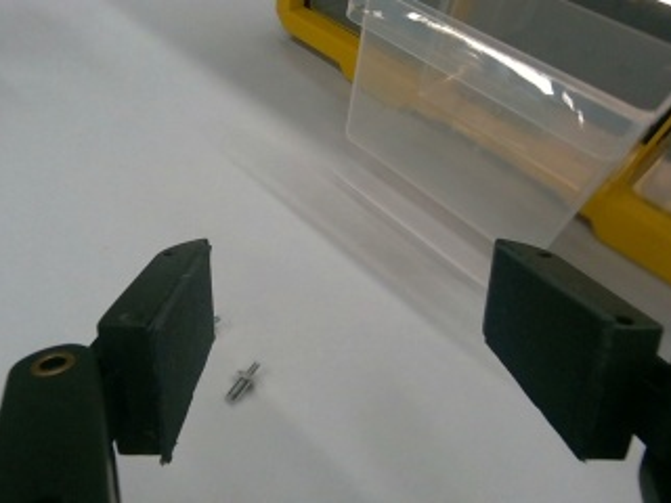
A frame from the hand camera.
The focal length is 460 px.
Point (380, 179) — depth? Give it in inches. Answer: About 10.3 in.
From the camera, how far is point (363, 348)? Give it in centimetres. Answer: The depth is 19.5 cm.
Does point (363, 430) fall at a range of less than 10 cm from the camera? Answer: no
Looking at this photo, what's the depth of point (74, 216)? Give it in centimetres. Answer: The depth is 21.5 cm.
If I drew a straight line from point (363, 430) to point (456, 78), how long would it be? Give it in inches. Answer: Around 5.3 in, point to point.
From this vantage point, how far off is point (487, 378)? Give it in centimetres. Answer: Around 19.5 cm.
